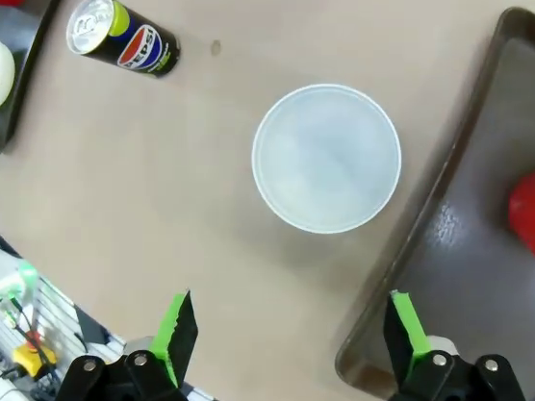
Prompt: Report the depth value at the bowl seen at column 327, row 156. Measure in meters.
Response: Estimated at 0.299m.

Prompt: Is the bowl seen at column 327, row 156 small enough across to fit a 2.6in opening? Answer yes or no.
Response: no

